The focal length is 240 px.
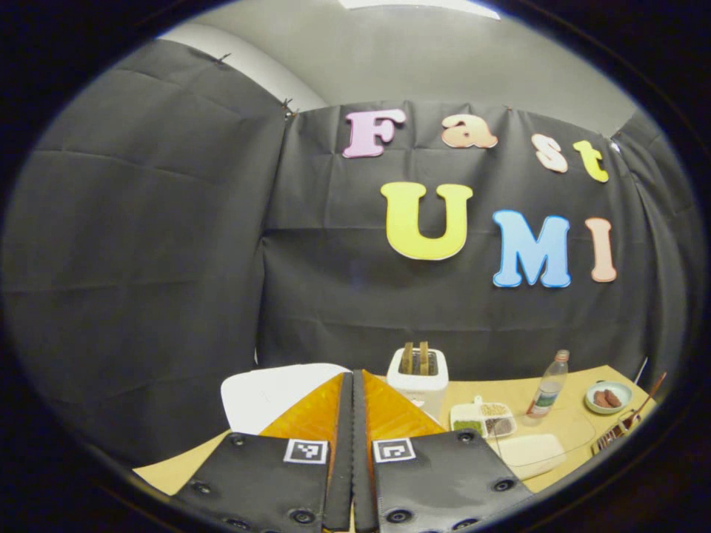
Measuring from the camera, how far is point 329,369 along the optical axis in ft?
1.295

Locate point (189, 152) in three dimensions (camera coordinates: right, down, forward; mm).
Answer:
(-593, -475, 604)

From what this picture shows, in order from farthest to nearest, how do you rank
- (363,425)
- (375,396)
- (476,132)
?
(476,132) > (375,396) > (363,425)

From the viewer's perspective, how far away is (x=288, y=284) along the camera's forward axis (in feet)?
3.124

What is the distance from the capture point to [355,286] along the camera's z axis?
2.840 feet

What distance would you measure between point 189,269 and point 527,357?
4.103 feet

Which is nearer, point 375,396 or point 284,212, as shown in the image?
point 375,396

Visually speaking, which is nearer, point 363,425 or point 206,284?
point 363,425

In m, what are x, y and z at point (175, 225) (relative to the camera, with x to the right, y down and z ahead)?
(-0.594, -0.158, 0.606)

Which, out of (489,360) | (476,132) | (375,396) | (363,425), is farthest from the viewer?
(476,132)

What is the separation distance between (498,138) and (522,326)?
2.905 ft

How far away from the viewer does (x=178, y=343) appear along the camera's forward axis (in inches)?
23.51

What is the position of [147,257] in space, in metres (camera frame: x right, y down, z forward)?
(-0.631, -0.035, 0.515)

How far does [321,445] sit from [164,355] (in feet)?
2.685

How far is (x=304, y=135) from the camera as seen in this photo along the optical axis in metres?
1.073

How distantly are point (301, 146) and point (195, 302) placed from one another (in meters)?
0.976

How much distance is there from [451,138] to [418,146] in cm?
16.2

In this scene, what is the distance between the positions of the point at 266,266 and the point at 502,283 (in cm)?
96.1

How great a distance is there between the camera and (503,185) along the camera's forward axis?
742 mm

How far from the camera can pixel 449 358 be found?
73.1cm

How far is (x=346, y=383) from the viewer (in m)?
0.121

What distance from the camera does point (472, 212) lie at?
774 mm
